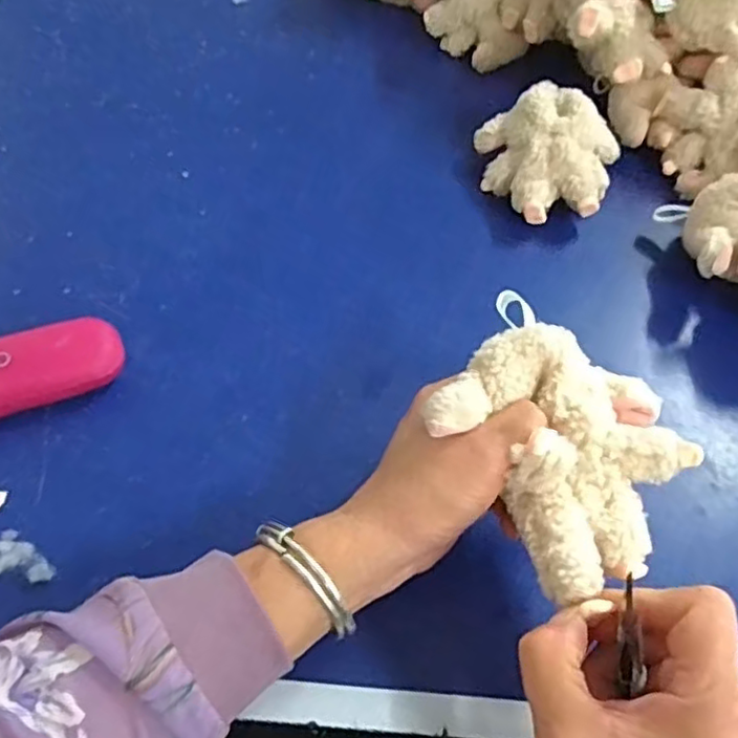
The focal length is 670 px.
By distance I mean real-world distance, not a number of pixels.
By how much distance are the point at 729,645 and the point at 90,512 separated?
12.89 inches

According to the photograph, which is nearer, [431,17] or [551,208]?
[551,208]

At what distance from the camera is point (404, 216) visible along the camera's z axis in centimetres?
55.4

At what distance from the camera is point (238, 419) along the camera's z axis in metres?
0.429

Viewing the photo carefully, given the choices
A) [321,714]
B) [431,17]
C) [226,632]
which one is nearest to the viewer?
[226,632]

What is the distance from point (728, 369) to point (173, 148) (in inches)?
18.91

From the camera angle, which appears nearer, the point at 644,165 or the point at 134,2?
the point at 644,165

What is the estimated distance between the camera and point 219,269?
1.655 ft

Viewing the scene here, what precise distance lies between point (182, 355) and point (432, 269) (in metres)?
0.198

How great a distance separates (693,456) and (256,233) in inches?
14.12

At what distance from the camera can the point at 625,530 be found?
1.019ft

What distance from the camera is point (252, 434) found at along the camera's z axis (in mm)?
423

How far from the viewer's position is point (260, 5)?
28.77 inches

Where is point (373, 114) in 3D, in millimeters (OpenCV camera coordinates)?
(4, -239, 627)

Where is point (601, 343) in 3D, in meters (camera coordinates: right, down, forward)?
(0.168, -0.019, 0.482)

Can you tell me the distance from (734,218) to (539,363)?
10.12 inches

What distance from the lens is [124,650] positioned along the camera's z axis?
0.925 ft

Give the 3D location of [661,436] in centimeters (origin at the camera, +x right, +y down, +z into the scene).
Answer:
(14.1, 3.3, 32.2)

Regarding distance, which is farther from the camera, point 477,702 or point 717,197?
point 717,197

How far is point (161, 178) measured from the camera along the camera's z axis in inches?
22.01

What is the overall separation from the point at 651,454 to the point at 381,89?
473mm

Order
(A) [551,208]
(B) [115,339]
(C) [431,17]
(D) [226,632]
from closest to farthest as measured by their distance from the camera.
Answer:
(D) [226,632]
(B) [115,339]
(A) [551,208]
(C) [431,17]

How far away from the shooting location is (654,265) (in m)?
0.522
